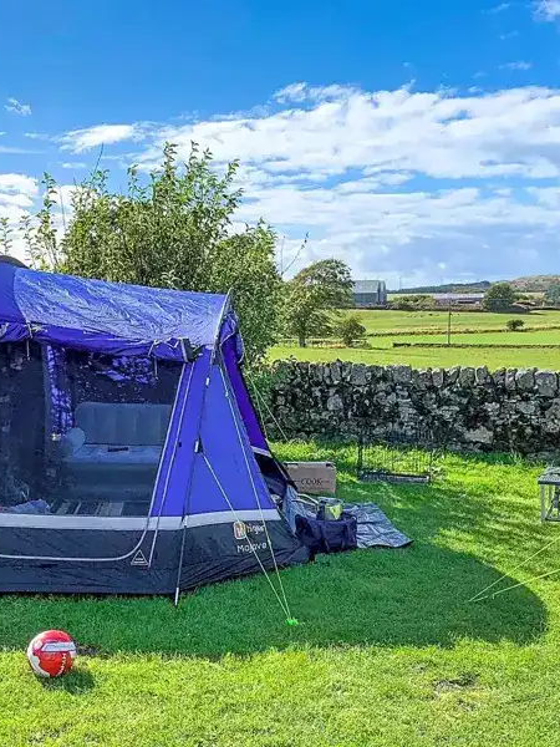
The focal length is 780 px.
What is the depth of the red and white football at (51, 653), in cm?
409.4
